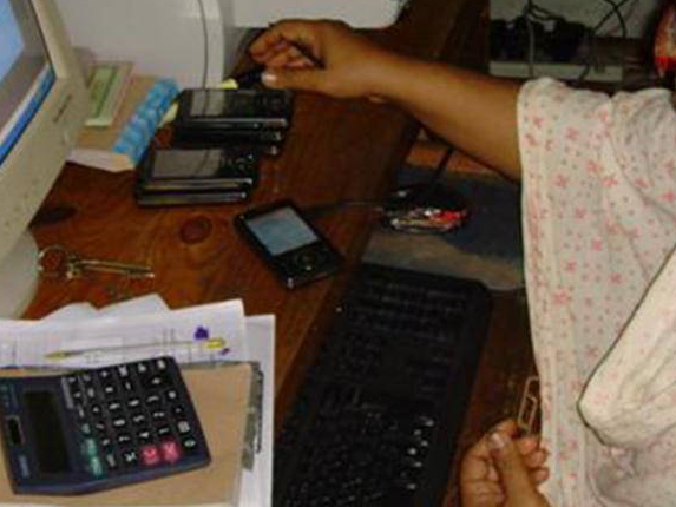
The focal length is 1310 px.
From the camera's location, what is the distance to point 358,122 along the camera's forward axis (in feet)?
4.59

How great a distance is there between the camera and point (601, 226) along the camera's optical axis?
1269mm

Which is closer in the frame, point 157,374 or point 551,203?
point 157,374

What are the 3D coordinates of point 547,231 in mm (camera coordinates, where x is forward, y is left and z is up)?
(1292, -206, 22)

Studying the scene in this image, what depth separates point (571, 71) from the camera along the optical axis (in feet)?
8.96

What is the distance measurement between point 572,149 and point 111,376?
1.64ft

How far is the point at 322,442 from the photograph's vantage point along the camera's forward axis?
1.20m

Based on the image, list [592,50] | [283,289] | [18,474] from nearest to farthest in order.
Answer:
[18,474]
[283,289]
[592,50]

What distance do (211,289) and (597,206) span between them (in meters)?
0.38

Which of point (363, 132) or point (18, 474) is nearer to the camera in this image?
point (18, 474)

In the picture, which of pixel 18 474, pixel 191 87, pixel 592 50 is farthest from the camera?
pixel 592 50

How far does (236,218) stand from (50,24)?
10.0 inches

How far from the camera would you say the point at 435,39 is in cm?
156

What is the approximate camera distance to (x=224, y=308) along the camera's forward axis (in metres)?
1.15

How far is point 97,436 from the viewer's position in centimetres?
99

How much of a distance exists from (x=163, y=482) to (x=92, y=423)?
0.08 meters

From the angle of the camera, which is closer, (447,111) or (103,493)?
(103,493)

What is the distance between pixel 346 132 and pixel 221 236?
0.70 feet

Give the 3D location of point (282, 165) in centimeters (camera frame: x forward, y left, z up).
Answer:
(134, 6, 9)

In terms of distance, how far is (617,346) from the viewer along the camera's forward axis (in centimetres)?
113

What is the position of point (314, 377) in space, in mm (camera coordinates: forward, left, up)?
(1261, 23, -120)

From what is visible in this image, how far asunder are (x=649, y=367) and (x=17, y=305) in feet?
1.82

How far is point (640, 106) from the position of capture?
123cm
